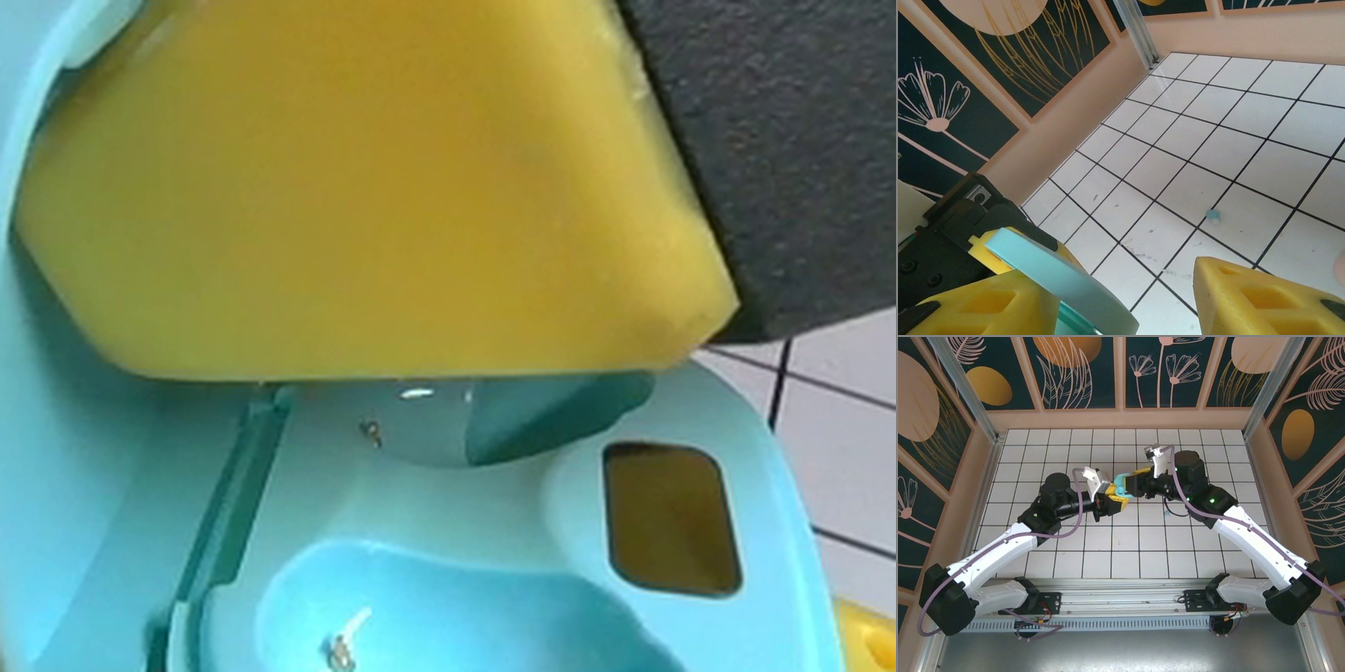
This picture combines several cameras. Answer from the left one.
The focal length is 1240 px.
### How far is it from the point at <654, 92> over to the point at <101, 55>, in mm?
It comes to 30 millimetres.

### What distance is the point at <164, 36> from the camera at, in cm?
The depth is 6.2 centimetres.

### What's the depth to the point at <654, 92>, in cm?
The point at <654, 92> sits about 6.1 centimetres away.

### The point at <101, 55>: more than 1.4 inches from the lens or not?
Yes.

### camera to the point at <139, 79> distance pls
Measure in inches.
The point at <139, 79> sits about 2.5 inches away.

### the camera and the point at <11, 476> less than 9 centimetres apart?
Yes.

